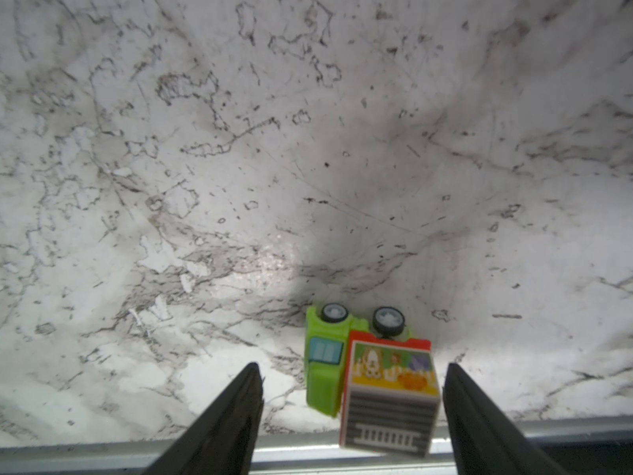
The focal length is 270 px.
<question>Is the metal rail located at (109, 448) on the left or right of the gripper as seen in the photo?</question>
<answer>It's left for the metal rail located at (109, 448).</answer>
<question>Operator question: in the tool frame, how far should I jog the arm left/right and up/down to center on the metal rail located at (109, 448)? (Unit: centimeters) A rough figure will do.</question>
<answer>Go 14 centimeters to the left and 8 centimeters down.</answer>
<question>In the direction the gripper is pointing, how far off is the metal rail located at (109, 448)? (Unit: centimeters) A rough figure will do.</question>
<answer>Roughly 2 centimeters.</answer>
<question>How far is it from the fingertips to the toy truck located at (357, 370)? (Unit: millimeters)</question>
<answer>About 14 millimeters.</answer>
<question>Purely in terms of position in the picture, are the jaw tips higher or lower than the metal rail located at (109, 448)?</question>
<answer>In the picture, the jaw tips appear higher than the metal rail located at (109, 448).</answer>
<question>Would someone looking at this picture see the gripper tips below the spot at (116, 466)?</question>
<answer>No.</answer>
